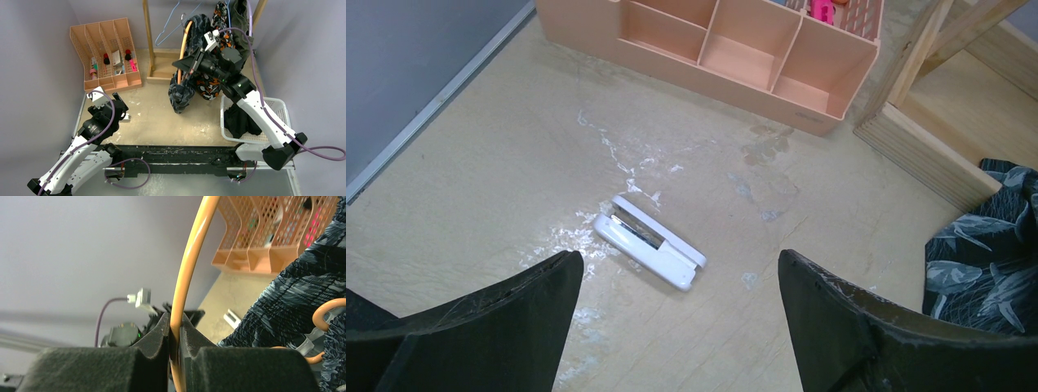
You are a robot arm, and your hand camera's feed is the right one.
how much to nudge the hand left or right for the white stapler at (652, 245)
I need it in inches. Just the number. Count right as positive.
-1.3
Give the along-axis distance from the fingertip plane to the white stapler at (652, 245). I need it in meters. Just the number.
0.099
